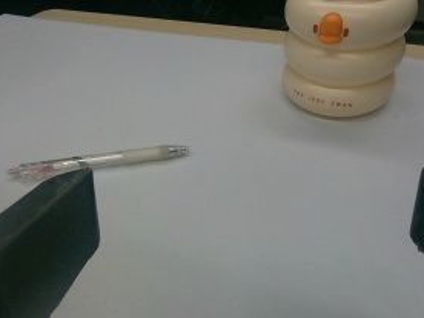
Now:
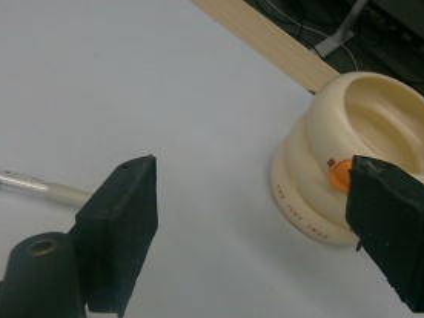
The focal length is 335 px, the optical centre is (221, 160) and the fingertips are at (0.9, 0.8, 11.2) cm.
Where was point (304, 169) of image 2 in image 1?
[304, 57]
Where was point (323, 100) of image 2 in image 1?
[289, 0]
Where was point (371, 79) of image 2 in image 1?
out of view
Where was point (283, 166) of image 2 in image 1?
[290, 73]
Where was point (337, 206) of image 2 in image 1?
[343, 65]
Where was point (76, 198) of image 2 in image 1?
[148, 154]
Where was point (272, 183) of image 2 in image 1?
[290, 94]
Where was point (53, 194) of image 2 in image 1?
[128, 158]
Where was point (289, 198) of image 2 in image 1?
[306, 92]
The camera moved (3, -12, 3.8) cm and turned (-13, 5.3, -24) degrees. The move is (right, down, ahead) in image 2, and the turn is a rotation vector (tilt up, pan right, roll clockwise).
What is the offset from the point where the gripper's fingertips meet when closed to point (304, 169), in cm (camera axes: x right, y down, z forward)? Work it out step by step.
Match in image 1: (304, 57)
Lens distortion: small
Corrected for the turn = (304, 57) rotated by (13, -5.3, 24) degrees = (331, 13)
Disparity in y = 13 − 169 = -156 px
Pixels from centre = 13 − 160 = -147 px
Depth = (focal length × move down − pixels from centre × move ahead) / disparity = (335 × (-12) − (-147) × 3.8) / (-156) = (-4020 − (-558.6)) / (-156) = -3461.4 / (-156) = 22.2 cm
Right of the camera = (x − centre x) × depth / focal length = (304 − 221) × 22.2 / 335 = 5.5 cm
Down from the camera = (y − centre y) × depth / focal length = (169 − 160) × 22.2 / 335 = 0.6 cm
Offset = (right, down, depth) − fingertips = (5.5, 0.6, 22.2) − (0.9, 0.8, 11.2) = (4.6, -0.2, 11.0) cm
If I closed now, would that point be between the fingertips? no
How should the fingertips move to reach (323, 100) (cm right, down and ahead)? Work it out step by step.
Match in image 1: (289, 0)
Lens distortion: small
Corrected for the turn = (289, 0) rotated by (13, -5.3, 24) degrees = (347, -56)
Disparity in y = -56 − 100 = -156 px
Pixels from centre = -56 − 160 = -216 px
Depth = (focal length × move down − pixels from centre × move ahead) / disparity = (335 × (-12) − (-216) × 3.8) / (-156) = (-4020 − (-820.8)) / (-156) = -3199.2 / (-156) = 20.5 cm
Right of the camera = (x − centre x) × depth / focal length = (323 − 221) × 20.5 / 335 = 6.2 cm
Down from the camera = (y − centre y) × depth / focal length = (100 − 160) × 20.5 / 335 = -3.7 cm
Offset = (right, down, depth) − fingertips = (6.2, -3.7, 20.5) − (0.9, 0.8, 11.2) = (5.3, -4.5, 9.3) cm
If I closed now, would that point be between the fingertips? no
